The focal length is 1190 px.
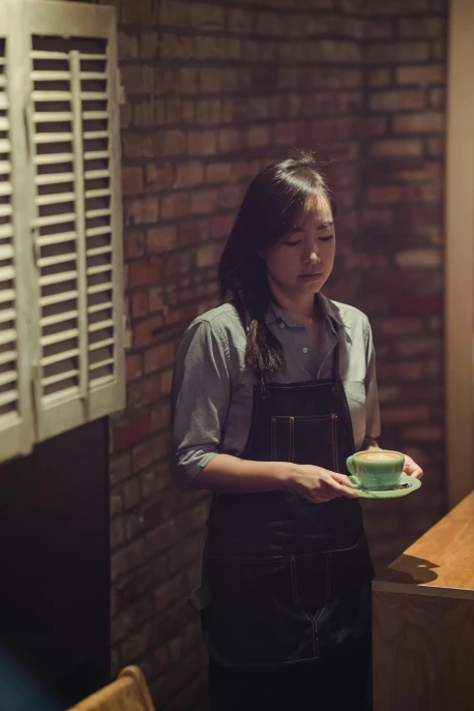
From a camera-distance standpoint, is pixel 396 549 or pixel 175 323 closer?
pixel 175 323

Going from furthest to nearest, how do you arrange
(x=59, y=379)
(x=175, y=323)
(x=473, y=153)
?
(x=473, y=153) > (x=175, y=323) > (x=59, y=379)

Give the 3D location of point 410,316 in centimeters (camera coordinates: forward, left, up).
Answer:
(427, -62, 14)

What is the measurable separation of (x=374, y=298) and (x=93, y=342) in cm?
186

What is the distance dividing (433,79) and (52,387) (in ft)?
7.38

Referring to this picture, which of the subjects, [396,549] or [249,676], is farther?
[396,549]

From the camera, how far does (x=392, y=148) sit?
13.7ft

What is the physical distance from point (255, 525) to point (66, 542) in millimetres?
459

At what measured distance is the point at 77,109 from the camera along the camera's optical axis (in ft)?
7.96

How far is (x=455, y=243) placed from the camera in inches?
165

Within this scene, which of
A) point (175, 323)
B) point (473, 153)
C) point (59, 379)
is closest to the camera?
point (59, 379)

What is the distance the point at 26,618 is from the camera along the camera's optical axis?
251cm

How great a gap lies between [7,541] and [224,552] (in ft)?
1.51

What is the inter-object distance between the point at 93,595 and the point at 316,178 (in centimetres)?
113

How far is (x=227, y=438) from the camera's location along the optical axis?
2.52 metres

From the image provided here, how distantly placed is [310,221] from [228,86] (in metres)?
1.11

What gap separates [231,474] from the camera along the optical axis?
245 centimetres

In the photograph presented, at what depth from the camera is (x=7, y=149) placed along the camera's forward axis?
7.13ft

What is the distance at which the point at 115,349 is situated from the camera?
2661mm

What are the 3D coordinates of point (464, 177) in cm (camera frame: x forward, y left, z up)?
(416, -80, 62)

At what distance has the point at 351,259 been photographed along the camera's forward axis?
4.18m

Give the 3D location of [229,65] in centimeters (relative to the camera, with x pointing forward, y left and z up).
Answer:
(345, 2, 84)

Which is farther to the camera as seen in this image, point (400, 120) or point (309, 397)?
point (400, 120)
